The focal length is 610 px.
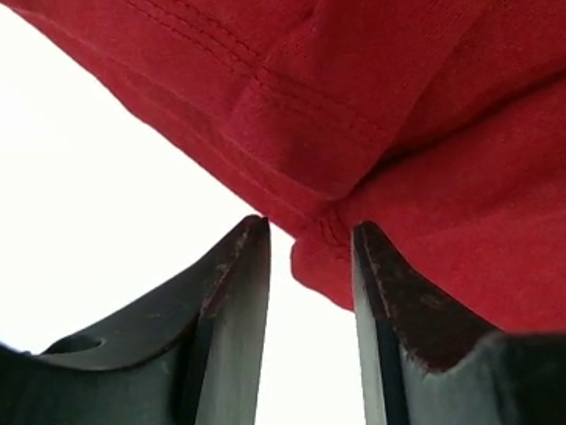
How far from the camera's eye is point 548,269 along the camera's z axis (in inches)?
6.36

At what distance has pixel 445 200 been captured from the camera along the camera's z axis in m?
0.151

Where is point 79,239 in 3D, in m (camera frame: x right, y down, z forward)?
(-0.071, 0.009, 0.220)

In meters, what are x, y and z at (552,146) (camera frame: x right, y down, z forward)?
(0.061, -0.015, 0.132)

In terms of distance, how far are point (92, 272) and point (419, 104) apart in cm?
14.5

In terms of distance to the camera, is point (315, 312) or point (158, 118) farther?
point (315, 312)

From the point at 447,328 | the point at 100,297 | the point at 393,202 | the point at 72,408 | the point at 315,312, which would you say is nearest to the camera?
the point at 72,408

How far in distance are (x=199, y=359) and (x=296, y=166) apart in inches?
3.16

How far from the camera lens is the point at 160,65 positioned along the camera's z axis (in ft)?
0.470

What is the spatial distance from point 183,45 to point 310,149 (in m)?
0.038

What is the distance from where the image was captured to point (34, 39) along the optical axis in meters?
0.165

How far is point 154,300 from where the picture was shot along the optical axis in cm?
9.5

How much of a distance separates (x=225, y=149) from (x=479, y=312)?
0.090m

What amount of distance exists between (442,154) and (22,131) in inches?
5.02

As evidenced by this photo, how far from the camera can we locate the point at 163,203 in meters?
0.195

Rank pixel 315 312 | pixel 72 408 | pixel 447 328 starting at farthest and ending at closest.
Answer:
1. pixel 315 312
2. pixel 447 328
3. pixel 72 408

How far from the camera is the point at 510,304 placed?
176 millimetres

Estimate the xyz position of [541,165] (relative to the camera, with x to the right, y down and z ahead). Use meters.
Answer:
(0.060, -0.011, 0.137)

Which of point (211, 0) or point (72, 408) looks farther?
point (211, 0)

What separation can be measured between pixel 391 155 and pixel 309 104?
2.8cm

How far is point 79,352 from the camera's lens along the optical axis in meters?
0.071

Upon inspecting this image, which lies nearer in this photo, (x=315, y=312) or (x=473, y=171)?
(x=473, y=171)

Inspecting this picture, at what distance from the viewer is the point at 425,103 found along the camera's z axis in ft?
0.451
